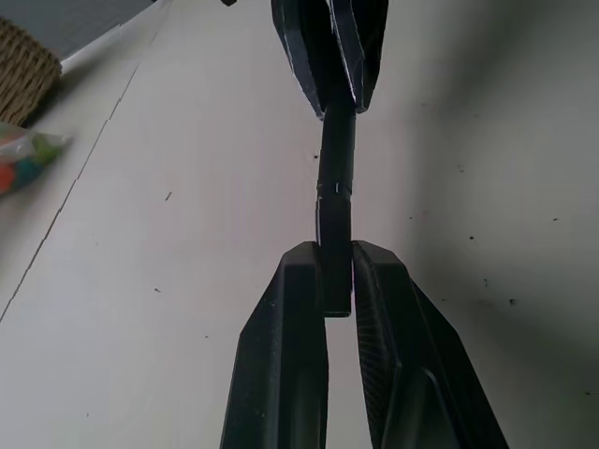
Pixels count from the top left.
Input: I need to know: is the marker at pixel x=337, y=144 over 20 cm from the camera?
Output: No.
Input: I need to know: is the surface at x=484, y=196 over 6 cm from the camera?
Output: Yes.
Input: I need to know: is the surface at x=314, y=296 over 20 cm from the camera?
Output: No.
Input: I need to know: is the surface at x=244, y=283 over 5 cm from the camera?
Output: Yes.
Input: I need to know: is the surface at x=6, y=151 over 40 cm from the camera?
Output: No.
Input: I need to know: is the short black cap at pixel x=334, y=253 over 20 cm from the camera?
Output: No.
